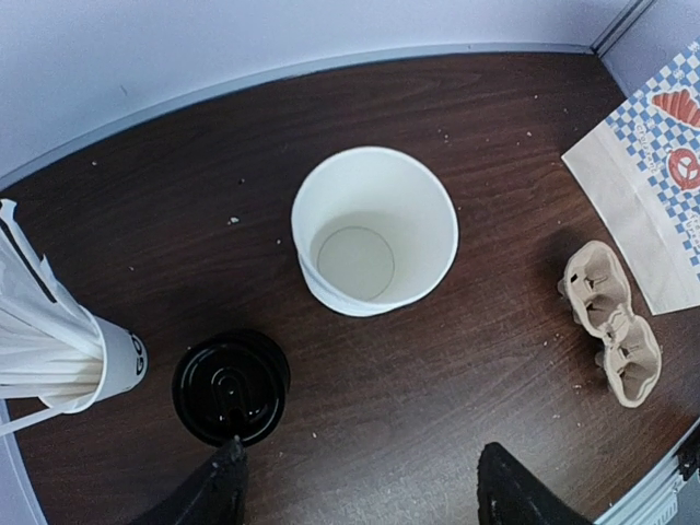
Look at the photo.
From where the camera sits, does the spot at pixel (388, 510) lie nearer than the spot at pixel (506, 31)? Yep.
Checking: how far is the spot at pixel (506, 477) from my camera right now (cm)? 7.3 cm.
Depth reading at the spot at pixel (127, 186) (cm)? 36.8 cm.
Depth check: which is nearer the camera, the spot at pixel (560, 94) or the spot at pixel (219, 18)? The spot at pixel (219, 18).
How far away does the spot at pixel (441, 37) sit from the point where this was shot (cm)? 47.7 cm.
